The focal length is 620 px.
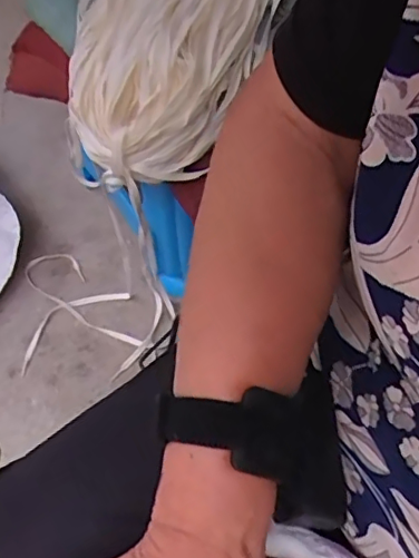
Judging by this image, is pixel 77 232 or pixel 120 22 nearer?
pixel 120 22

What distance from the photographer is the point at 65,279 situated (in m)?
0.918

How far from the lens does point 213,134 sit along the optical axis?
0.626 meters

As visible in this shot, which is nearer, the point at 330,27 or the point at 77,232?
the point at 330,27

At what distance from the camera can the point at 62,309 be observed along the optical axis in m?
0.895

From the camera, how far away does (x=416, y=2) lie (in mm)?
215

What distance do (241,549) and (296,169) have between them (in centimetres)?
16.8

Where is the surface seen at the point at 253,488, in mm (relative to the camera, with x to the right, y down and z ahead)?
(19, 88, 267)

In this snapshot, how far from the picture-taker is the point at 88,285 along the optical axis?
0.906m

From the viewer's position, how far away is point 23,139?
107.4cm

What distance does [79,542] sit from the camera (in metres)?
0.350

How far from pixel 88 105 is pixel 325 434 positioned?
1.478 feet

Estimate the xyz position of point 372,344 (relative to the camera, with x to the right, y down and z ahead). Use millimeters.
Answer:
(88, 35, 335)

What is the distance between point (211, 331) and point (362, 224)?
0.083 m

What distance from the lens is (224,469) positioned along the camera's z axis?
0.264m

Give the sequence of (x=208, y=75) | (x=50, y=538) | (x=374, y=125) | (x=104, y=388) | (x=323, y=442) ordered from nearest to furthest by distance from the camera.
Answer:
(x=374, y=125)
(x=323, y=442)
(x=50, y=538)
(x=208, y=75)
(x=104, y=388)

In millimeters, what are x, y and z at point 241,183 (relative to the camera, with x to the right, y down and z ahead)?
(15, -44, 283)

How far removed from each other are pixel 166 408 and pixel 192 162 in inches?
15.29

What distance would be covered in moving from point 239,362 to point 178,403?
0.115 ft

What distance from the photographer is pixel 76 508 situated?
0.367 metres

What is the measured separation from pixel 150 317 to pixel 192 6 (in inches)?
16.35

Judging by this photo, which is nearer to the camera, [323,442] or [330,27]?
[330,27]

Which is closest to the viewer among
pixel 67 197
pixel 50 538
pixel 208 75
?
pixel 50 538
